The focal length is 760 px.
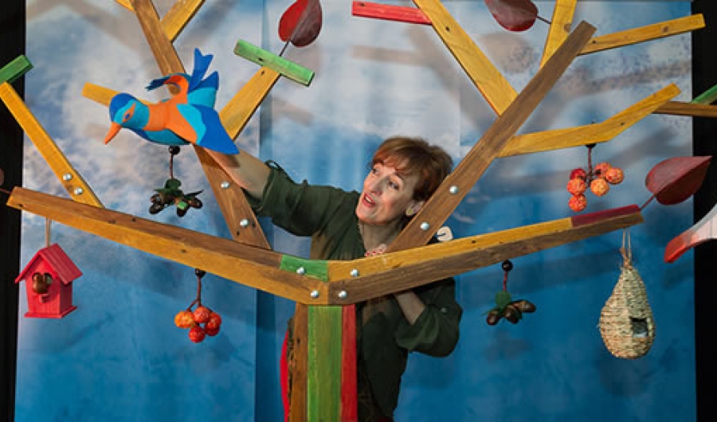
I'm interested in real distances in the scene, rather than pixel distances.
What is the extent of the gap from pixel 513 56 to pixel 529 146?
90cm

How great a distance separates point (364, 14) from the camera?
1.58 m

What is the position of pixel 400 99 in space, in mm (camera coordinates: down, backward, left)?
(-335, -2277, -126)

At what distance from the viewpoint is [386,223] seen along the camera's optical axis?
1.66m

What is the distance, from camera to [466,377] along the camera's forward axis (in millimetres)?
2289

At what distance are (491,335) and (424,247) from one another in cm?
93

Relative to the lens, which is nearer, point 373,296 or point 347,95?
point 373,296

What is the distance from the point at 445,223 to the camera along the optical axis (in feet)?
7.54

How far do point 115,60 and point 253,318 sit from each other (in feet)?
2.77

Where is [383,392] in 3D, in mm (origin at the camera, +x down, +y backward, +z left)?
(394, -1643, -54)

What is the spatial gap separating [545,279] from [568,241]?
0.80m

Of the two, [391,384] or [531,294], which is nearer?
[391,384]

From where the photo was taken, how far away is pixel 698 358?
2320mm

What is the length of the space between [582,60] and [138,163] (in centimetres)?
138

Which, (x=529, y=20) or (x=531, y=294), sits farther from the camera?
(x=531, y=294)

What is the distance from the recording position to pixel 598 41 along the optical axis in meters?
1.55

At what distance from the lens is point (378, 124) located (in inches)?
89.0

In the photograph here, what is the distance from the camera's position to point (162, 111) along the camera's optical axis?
4.19 feet

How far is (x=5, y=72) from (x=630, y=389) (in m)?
1.93

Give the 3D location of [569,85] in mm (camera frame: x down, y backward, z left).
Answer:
(-386, -2328, -649)

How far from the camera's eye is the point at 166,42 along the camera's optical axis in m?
1.53
